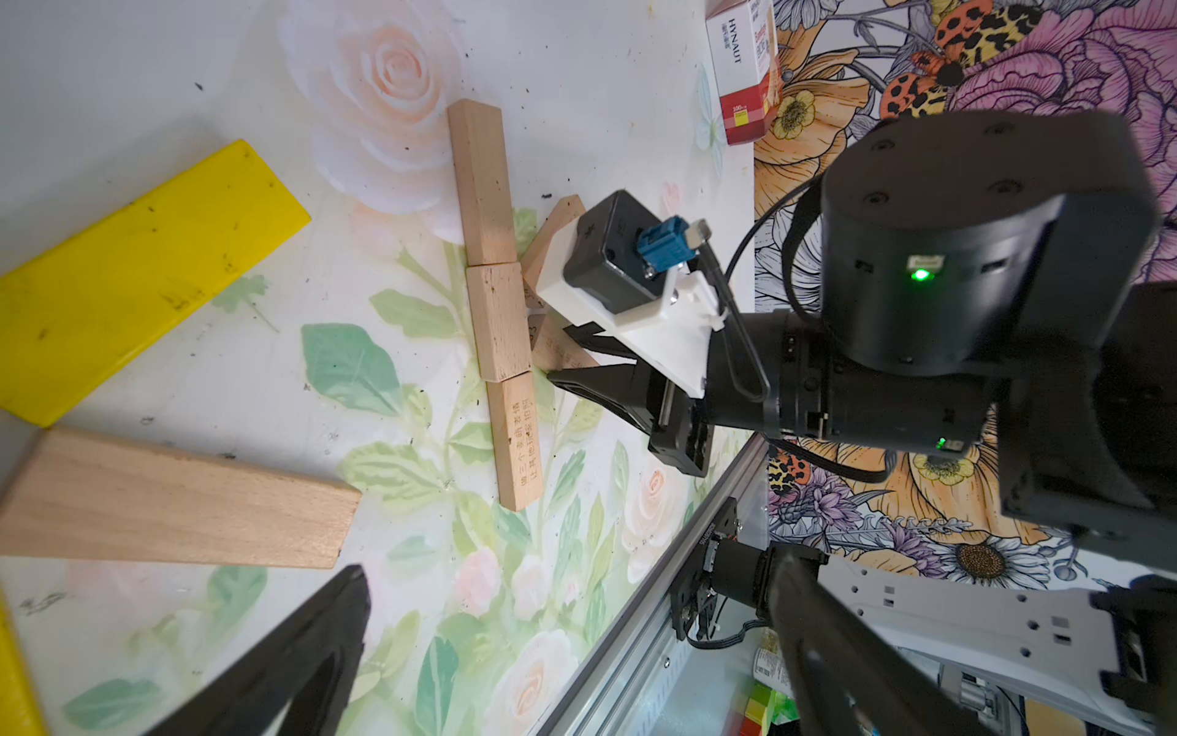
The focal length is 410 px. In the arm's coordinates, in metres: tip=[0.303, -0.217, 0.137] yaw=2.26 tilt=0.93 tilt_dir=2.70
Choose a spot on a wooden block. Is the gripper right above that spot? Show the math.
Wooden block: pixel (104, 497)
Spot straight below the gripper: (339, 457)
Gap right in the picture ≈ -0.066 m
Gap up in the picture ≈ 0.011 m, ignoring height (the point only appears below the landing spot because of the viewpoint)
Picture right, in the arm's axes = (cos(yaw), sin(yaw)) = (cos(2.26), sin(2.26)) = (-0.636, 0.772)
Picture up, in the arm's axes = (-sin(yaw), cos(yaw)) = (-0.772, -0.636)
Move = gap right · picture right + gap up · picture up = -0.066 · (-0.636, 0.772) + 0.011 · (-0.772, -0.636) = (0.033, -0.058) m
Target = tip + move = (0.303, -0.217) + (0.033, -0.058) = (0.336, -0.275) m
Length of the move = √(0.033² + (-0.058)²) = 0.067 m
Lined up (within 0.02 m)? 0.067 ≥ 0.02, so no
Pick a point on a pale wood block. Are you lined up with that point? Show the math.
Pale wood block: pixel (558, 354)
Spot straight below the gripper: (339, 457)
Gap right in the picture ≈ 0.136 m
Gap up in the picture ≈ 0.030 m
Picture right, in the arm's axes = (cos(yaw), sin(yaw)) = (cos(2.26), sin(2.26)) = (-0.636, 0.772)
Picture up, in the arm's axes = (-sin(yaw), cos(yaw)) = (-0.772, -0.636)
Move = gap right · picture right + gap up · picture up = 0.136 · (-0.636, 0.772) + 0.030 · (-0.772, -0.636) = (-0.110, 0.086) m
Target = tip + move = (0.303, -0.217) + (-0.110, 0.086) = (0.193, -0.131) m
Length of the move = √((-0.110)² + 0.086²) = 0.140 m
Lined up (within 0.02 m)? 0.140 ≥ 0.02, so no
